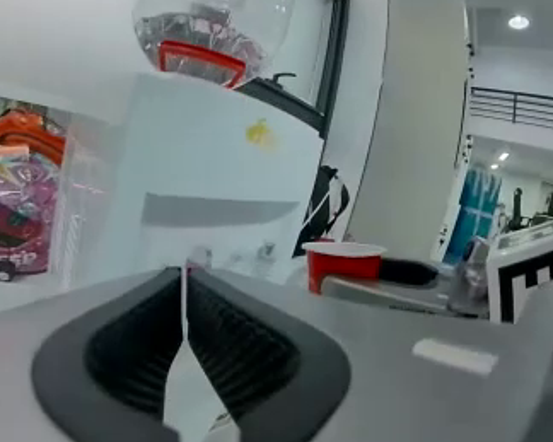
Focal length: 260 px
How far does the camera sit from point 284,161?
approximately 30.5 centimeters
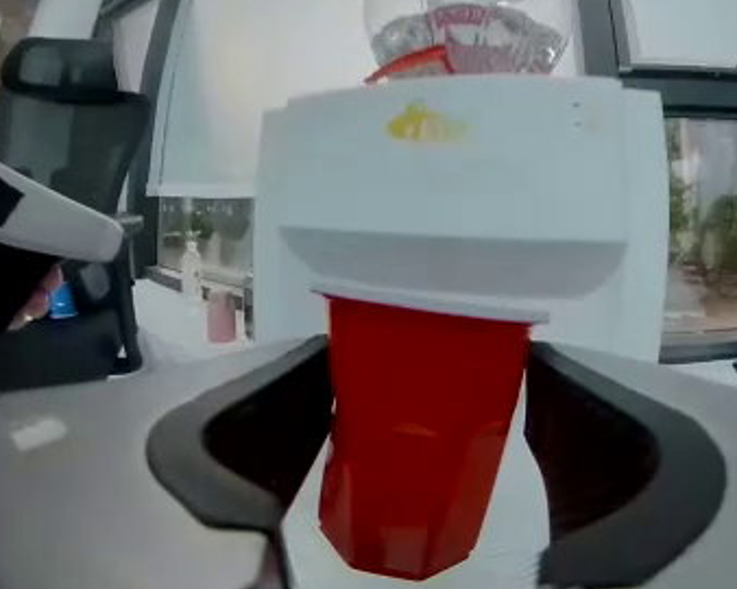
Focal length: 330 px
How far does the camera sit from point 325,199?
approximately 22.3 centimeters
